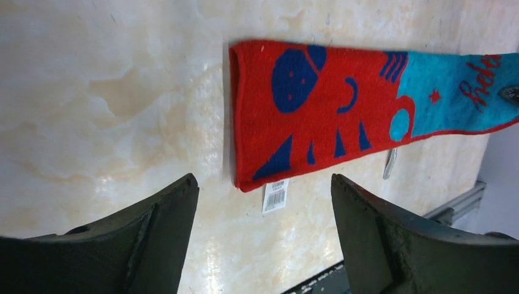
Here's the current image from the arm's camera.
- measured depth of the towel at <334, 104>: 27.4cm
- end effector tip to the white tag at <276, 189> distance: 12.3cm
- required lateral move for the towel at <334, 104>: right
